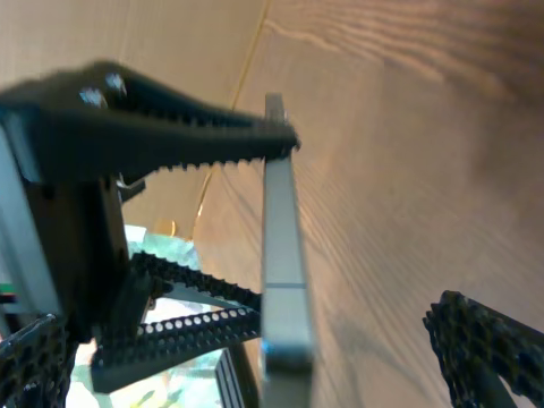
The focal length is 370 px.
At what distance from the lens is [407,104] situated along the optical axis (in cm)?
30.7

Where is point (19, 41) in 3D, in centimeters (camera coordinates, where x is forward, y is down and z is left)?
(53.7, -25.7, 39.7)

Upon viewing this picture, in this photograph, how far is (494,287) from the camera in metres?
0.223

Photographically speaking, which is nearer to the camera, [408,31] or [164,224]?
[408,31]

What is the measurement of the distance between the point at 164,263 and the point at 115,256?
0.026 m

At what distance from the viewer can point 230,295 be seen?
0.166 meters

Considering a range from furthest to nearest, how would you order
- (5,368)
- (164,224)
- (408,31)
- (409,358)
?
(164,224) → (408,31) → (409,358) → (5,368)

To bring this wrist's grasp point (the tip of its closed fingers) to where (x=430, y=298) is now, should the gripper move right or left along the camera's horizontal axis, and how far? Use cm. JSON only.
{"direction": "right", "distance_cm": 11.5}

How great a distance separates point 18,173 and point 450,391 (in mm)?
113

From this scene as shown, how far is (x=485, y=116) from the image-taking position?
24.6 cm

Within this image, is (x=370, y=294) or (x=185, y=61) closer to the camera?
(x=370, y=294)

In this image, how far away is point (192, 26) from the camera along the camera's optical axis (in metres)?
0.605

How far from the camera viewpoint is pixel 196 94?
663 mm

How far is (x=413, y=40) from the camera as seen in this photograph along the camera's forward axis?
314 mm

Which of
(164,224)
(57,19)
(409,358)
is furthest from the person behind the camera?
(164,224)

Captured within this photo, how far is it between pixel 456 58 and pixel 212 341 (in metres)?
0.255

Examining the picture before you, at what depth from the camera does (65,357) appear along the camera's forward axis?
0.093 metres

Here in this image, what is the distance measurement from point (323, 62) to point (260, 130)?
0.356 m

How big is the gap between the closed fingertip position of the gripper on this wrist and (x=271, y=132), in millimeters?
62

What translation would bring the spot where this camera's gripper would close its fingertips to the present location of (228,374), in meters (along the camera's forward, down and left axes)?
(0.379, 0.187, 0.048)

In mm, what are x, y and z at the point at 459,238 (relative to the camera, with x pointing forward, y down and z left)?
(247, 22, -119)

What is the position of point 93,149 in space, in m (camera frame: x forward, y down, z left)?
(0.090, -0.014, 0.046)

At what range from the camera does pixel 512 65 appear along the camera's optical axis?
23.6cm

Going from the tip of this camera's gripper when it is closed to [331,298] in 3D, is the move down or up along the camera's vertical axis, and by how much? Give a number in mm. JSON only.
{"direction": "down", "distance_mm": 54}

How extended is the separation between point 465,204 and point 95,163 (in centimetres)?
23.0

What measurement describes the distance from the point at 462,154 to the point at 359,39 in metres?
0.187

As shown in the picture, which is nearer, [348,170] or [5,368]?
[5,368]
